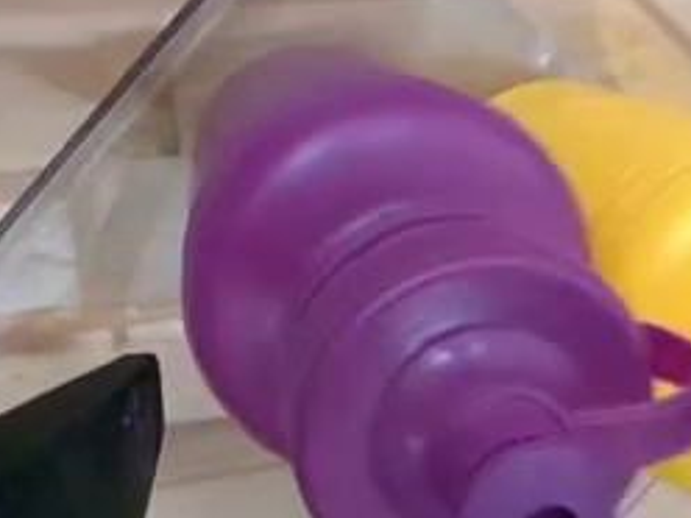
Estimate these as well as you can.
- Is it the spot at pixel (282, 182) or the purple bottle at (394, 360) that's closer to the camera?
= purple bottle at (394, 360)
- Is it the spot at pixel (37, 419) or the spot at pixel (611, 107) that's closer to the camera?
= spot at pixel (37, 419)
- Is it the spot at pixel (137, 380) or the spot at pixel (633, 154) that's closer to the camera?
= spot at pixel (137, 380)
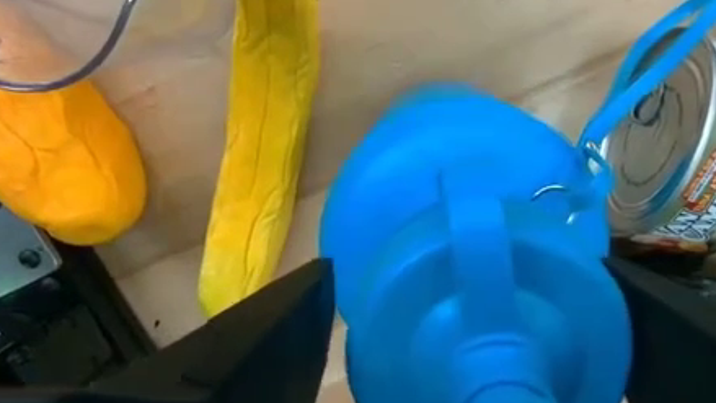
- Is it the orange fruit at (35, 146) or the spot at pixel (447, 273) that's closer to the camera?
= spot at pixel (447, 273)
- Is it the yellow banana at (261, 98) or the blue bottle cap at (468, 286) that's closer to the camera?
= blue bottle cap
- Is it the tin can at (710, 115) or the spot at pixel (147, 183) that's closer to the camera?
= tin can at (710, 115)
